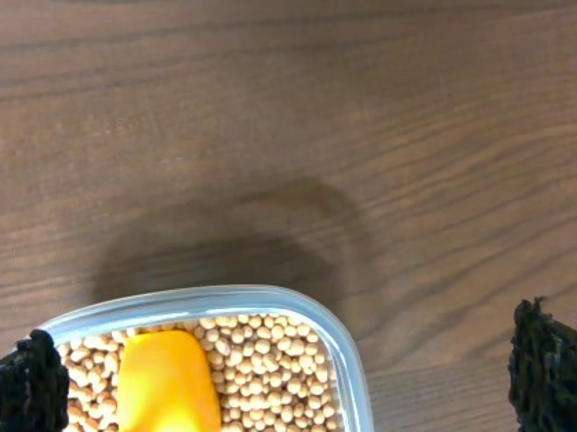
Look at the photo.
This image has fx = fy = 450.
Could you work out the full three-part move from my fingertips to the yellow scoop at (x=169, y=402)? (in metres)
left 0.042 m, down 0.075 m, forward 0.058 m

